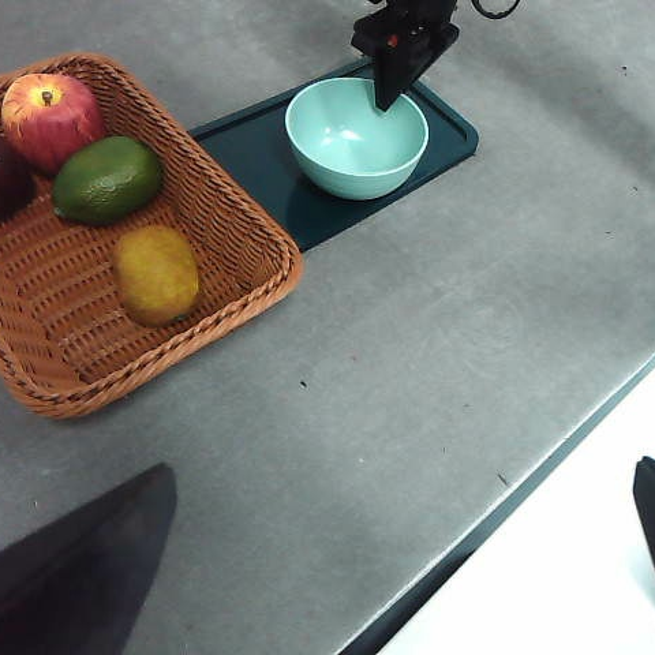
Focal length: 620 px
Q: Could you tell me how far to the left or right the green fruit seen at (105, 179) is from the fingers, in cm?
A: left: 22.0 centimeters
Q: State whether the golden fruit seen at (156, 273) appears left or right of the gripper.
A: left
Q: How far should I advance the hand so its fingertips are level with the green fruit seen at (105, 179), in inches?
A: 14.0 inches
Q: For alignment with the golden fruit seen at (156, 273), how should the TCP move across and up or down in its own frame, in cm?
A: left: 17.0 centimeters / down: 4.1 centimeters
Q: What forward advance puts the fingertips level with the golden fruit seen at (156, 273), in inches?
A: 11.8 inches
